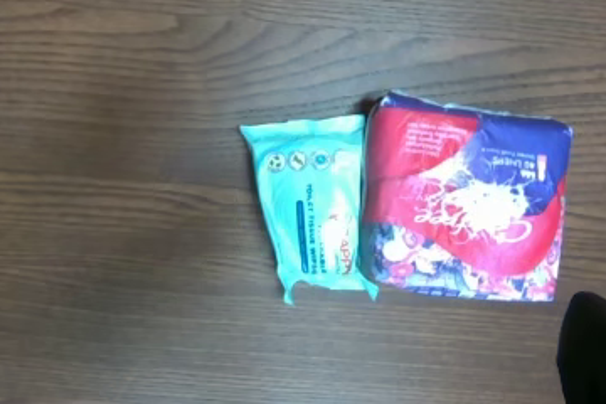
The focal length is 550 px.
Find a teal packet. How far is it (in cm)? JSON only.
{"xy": [307, 152], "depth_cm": 37.7}
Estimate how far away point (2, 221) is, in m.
0.393
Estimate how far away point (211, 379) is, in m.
0.398
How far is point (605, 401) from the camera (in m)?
0.074
